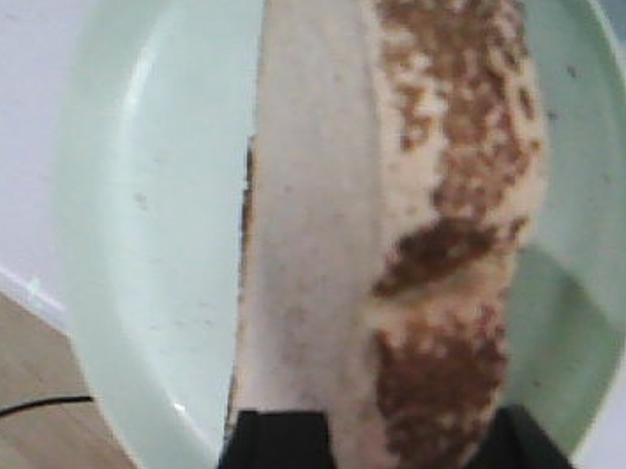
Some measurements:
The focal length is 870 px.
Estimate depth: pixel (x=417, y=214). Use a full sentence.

From where the picture was taken, pixel (x=417, y=214) is about 89 millimetres away.

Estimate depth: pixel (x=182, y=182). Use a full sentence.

From where the picture was taken, pixel (x=182, y=182) is about 274 millimetres away.

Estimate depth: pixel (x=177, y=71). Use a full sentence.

From where the picture was taken, pixel (x=177, y=71) is about 274 millimetres away.

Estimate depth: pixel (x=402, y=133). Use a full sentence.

From where the picture was taken, pixel (x=402, y=133) is about 89 millimetres away.

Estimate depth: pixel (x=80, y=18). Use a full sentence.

From where the picture was taken, pixel (x=80, y=18) is about 308 millimetres away.

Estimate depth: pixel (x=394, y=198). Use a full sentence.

From where the picture was taken, pixel (x=394, y=198) is about 89 millimetres away.

